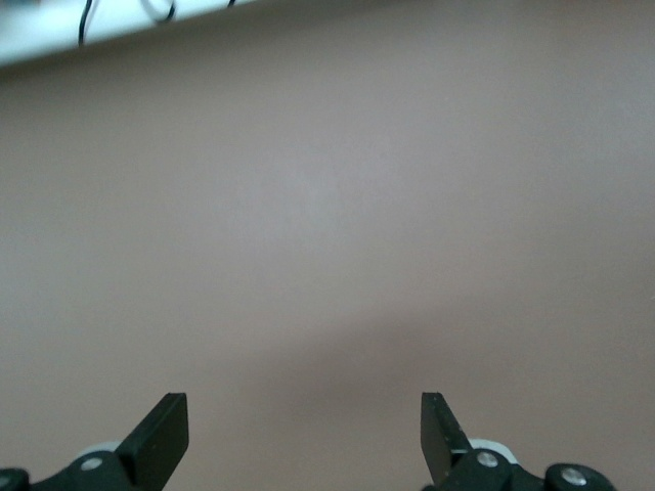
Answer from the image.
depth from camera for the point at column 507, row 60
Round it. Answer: 57cm.
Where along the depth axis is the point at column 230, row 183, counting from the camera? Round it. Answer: 58cm.
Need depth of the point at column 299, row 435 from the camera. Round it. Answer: 58cm.
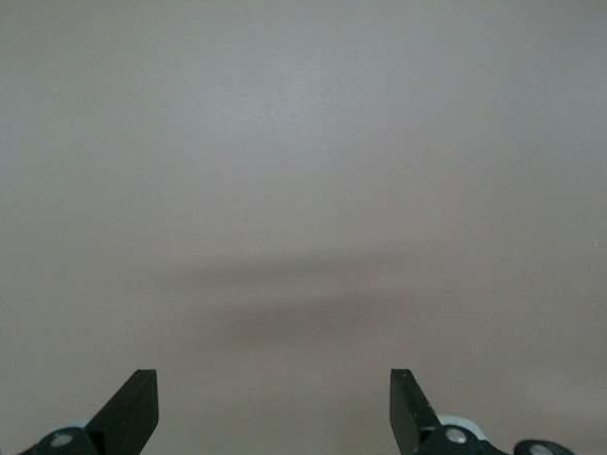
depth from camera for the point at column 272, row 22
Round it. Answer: 54cm.
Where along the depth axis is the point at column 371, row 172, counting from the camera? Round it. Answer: 58cm.
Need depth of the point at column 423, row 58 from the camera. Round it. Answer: 56cm.
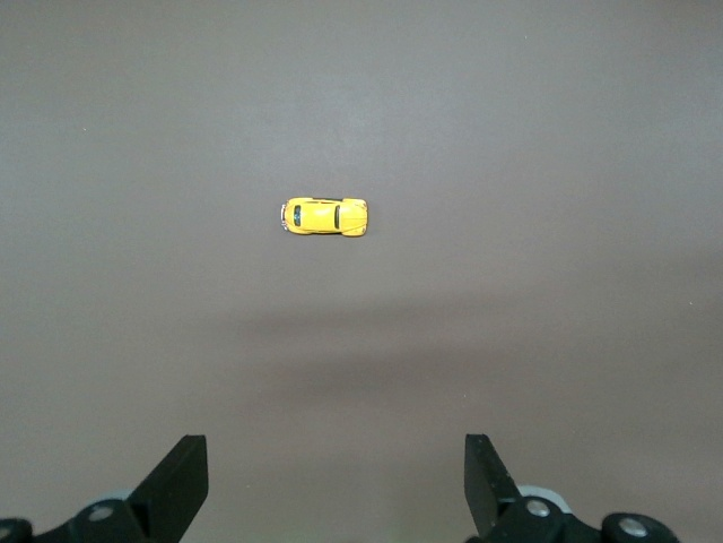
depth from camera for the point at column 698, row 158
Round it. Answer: 57cm.
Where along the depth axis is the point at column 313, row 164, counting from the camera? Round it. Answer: 56cm.
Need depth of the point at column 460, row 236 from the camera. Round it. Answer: 58cm.
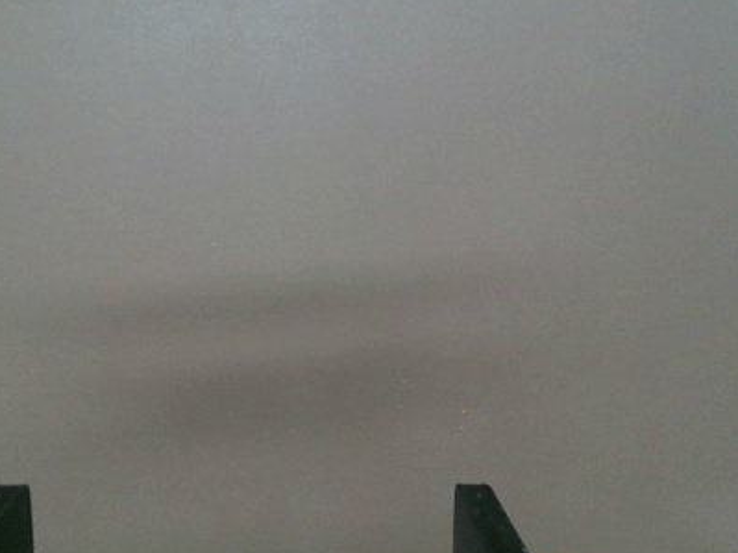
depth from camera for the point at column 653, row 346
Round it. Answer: 66cm.
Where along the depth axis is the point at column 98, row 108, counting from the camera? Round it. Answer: 55cm.
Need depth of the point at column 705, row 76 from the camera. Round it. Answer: 61cm.
